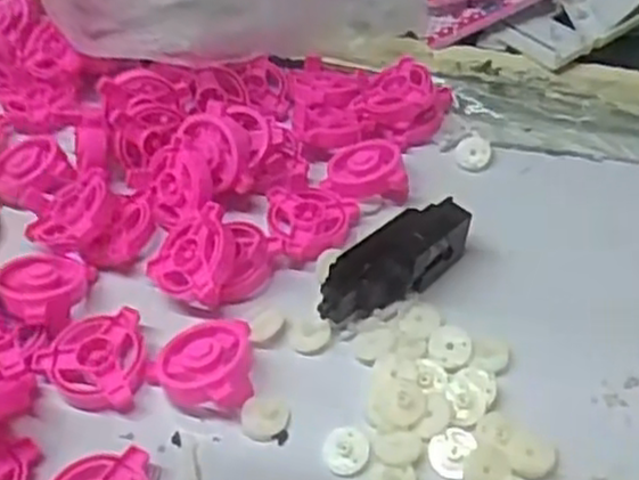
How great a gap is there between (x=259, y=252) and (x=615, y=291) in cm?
20.6

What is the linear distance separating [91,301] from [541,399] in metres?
0.25

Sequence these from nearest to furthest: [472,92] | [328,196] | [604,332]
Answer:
[604,332], [328,196], [472,92]

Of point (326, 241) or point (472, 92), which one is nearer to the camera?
point (326, 241)

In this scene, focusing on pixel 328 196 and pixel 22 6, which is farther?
pixel 22 6

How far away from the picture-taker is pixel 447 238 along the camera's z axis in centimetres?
45.0

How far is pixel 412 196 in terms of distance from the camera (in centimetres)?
51.5

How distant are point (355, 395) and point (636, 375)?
147 millimetres

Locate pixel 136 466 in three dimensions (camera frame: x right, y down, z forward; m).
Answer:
(-0.084, 0.104, 0.387)

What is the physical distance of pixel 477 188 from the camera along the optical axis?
51.6cm

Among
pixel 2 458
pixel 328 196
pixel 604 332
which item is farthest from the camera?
pixel 328 196

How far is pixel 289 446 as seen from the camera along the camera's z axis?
1.326ft

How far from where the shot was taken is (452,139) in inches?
21.13

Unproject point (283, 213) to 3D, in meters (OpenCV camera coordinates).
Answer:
(-0.022, -0.016, 0.495)

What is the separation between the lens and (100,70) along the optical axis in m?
0.57

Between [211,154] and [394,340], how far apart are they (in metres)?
0.15

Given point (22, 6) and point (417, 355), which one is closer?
point (417, 355)

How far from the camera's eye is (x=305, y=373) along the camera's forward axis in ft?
1.41

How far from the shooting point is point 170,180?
490mm

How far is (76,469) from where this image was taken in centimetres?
38.7

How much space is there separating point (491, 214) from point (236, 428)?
20.3 centimetres

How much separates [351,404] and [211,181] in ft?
0.52

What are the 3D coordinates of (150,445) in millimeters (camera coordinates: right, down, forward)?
(-82, 100, 411)
